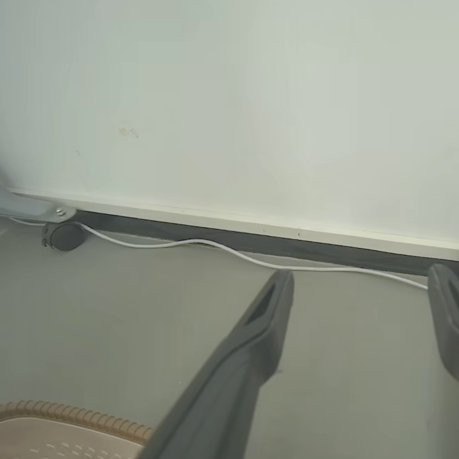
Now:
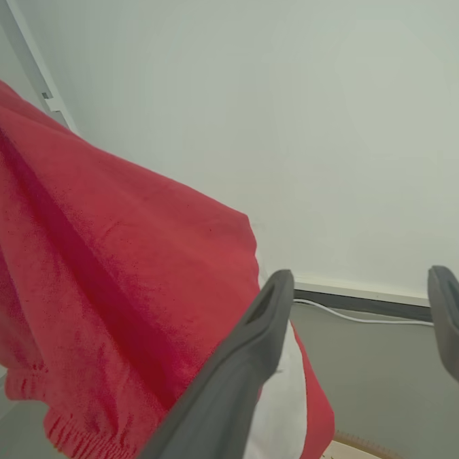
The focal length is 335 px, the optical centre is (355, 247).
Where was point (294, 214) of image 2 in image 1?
[172, 111]
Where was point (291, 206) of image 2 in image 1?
[165, 98]
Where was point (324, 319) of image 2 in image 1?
[231, 265]
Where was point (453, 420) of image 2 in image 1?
[385, 396]
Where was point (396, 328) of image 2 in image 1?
[323, 276]
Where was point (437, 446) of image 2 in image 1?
[359, 434]
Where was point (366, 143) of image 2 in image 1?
out of view
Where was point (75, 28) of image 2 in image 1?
out of view
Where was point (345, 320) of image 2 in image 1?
[259, 267]
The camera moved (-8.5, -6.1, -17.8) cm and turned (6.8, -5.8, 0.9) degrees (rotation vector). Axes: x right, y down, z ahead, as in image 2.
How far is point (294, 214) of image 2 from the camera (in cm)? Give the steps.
In image 1: (172, 111)
Lens distortion: small
Corrected for the turn = (172, 111) rotated by (-6.8, 5.8, -0.9) degrees = (218, 163)
Shift in x = 218 - 294 = -76 px
Pixels from centre = 218 - 355 = -137 px
Depth = (focal length * move right - pixels from centre * move ahead) / shift = (335 * (-8.5) - (-137) * (-17.8)) / (-76) = (-2847.5 - 2438.6) / (-76) = -5286.1 / (-76) = 69.6 cm
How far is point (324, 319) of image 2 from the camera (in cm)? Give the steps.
In image 1: (231, 265)
Lens distortion: small
Corrected for the turn = (231, 265) rotated by (-6.8, 5.8, -0.9) degrees = (268, 306)
Shift in x = 268 - 324 = -56 px
Pixels from centre = 268 - 355 = -87 px
Depth = (focal length * move right - pixels from centre * move ahead) / shift = (335 * (-8.5) - (-87) * (-17.8)) / (-56) = (-2847.5 - 1548.6) / (-56) = -4396.1 / (-56) = 78.5 cm
